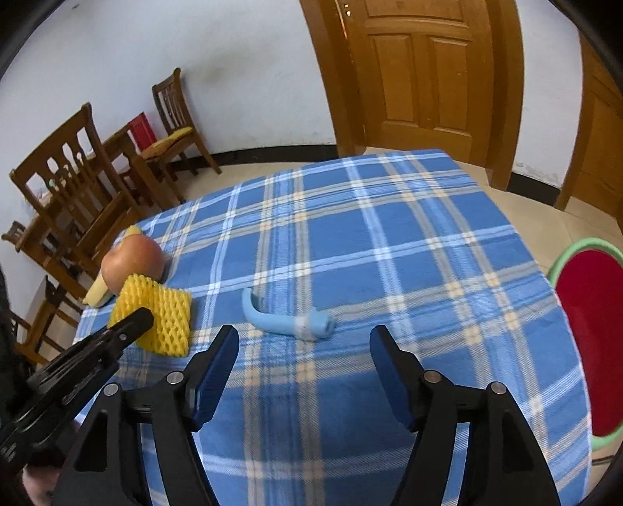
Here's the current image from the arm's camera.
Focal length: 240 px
> distance from camera to pixel (410, 448)? Report lengths in millimetres. Roughly is fine.
97
> Is pixel (367, 92) farther from the camera than the blue curved tube at (286, 317), or is it the other way around?
pixel (367, 92)
> Depth to pixel (203, 265), please. Report lengths in millimetres. Roughly is fine.
229
> Check whether pixel (262, 403) lies at a greater depth than pixel (412, 383). (Y/N)
Y.
> How far off is pixel (454, 306) from whoever took this picture? Report lengths in millimetres. Roughly is fine.
144
> What is the depth value of pixel (326, 122)? Report lengths in millimetres. Roughly is fine.
1143
